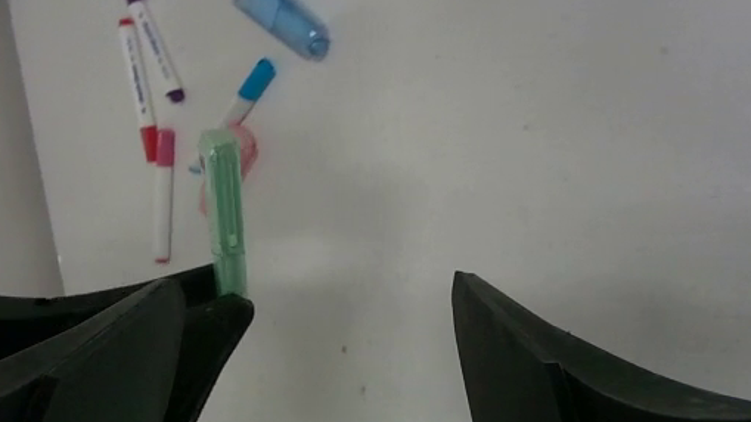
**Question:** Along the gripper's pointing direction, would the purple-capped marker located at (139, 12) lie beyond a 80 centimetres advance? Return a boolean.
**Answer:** False

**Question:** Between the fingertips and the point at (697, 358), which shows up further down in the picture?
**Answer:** The point at (697, 358)

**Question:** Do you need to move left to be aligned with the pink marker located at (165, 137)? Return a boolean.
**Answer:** True

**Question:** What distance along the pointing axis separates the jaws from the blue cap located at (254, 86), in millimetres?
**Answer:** Approximately 219 millimetres

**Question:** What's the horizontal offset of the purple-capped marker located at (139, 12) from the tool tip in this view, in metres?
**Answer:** Left by 0.152 metres

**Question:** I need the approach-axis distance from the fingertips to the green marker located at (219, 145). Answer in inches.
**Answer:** Approximately 3.0 inches

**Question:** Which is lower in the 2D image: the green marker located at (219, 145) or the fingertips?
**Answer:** The fingertips

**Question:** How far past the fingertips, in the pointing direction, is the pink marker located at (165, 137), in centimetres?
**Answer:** Approximately 26.6 centimetres

